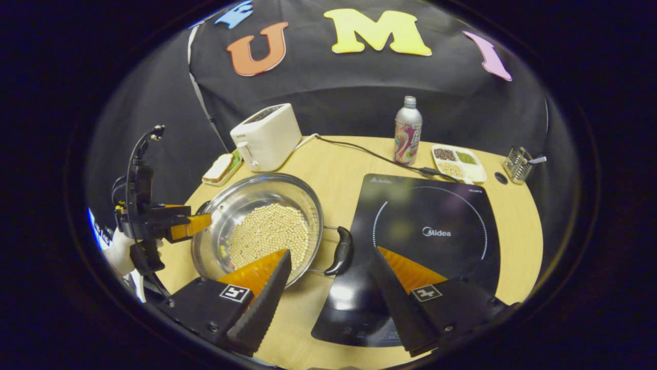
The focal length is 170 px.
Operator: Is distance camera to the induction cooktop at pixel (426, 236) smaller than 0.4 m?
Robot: yes
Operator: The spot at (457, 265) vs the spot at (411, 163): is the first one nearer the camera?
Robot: yes
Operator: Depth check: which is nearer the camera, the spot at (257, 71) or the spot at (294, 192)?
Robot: the spot at (294, 192)
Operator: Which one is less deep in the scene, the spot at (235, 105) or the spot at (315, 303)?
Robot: the spot at (315, 303)
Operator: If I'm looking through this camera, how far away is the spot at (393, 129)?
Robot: 0.558 m
